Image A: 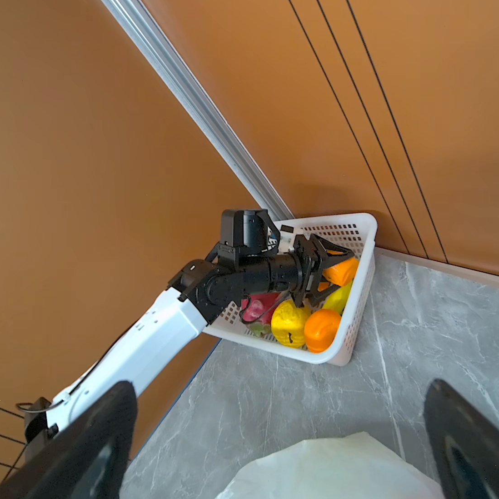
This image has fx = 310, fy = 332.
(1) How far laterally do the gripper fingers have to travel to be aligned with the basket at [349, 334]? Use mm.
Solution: right by 107 mm
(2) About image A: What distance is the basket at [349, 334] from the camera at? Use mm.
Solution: roughly 450 mm
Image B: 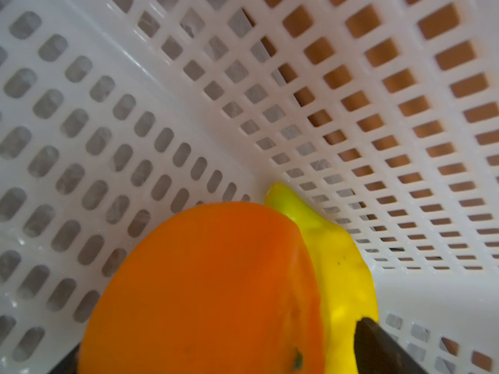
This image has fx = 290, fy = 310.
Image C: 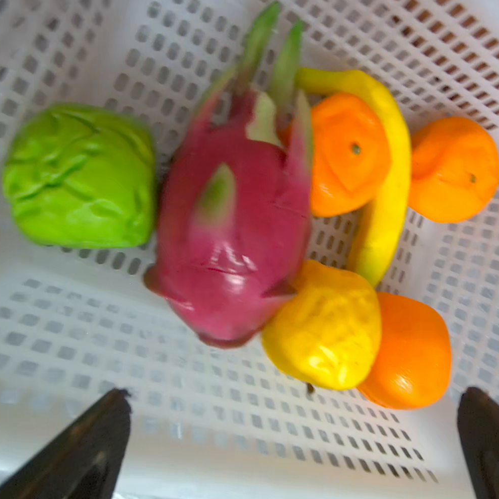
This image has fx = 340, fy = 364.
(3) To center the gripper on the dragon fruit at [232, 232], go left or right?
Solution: left
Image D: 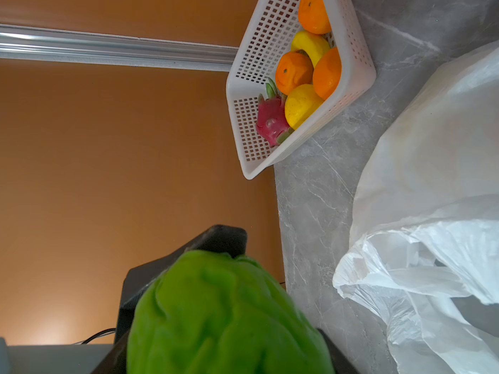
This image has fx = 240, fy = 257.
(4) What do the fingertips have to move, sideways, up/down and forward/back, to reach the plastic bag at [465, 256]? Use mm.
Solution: right by 141 mm, up by 0 mm, forward by 48 mm
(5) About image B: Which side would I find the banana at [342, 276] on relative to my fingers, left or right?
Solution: right
